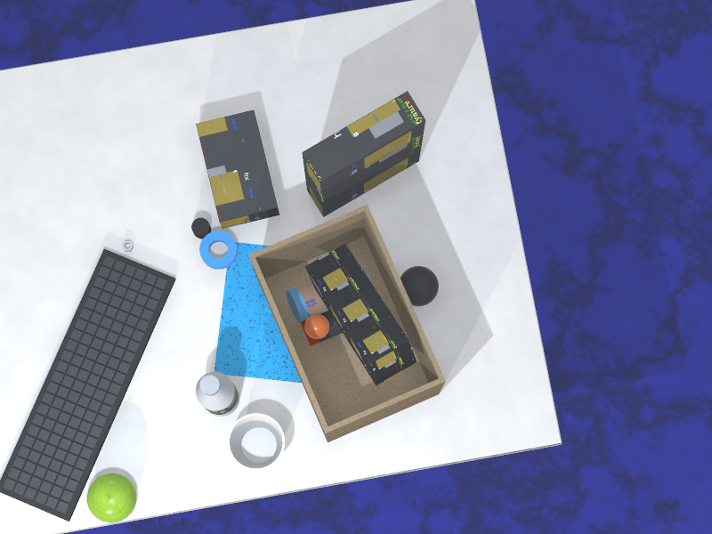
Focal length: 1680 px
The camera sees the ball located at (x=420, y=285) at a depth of 2.75 meters.
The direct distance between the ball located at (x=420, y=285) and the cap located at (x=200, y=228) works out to 0.38 meters.
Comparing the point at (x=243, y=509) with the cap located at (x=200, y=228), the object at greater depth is the point at (x=243, y=509).
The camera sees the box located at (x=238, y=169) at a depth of 2.78 meters.
